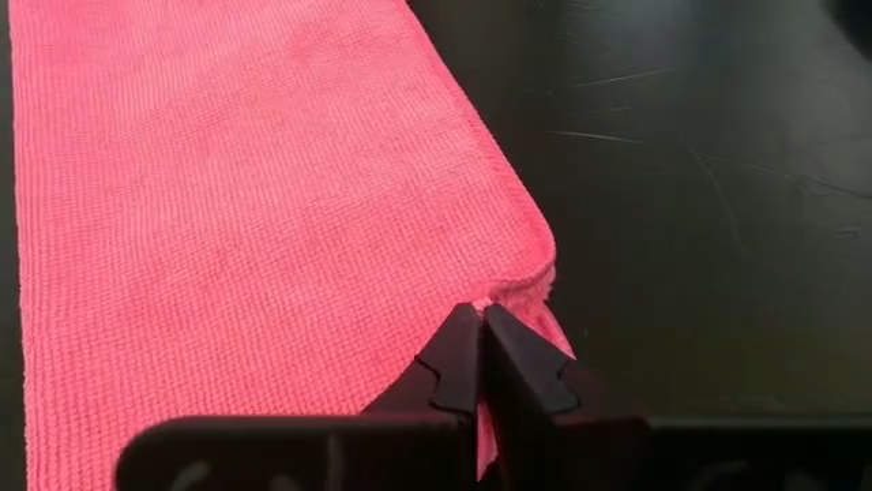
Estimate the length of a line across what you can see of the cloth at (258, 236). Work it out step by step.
Real span ≈ 17.1 cm
Opposite edges: (20, 246), (545, 226)
Span in pixels = √((545 - 20)² + (246 - 226)²) = 525 px
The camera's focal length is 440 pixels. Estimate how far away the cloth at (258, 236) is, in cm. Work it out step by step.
Depth = focal length × real span / span in pixels = 440 × 17.1 / 525 = 14.3 cm
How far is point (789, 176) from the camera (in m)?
0.14
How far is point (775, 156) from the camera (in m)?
0.15
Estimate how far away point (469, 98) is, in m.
0.17
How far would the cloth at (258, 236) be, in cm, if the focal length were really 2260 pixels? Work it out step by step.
Depth = focal length × real span / span in pixels = 2260 × 17.1 / 525 = 73.6 cm
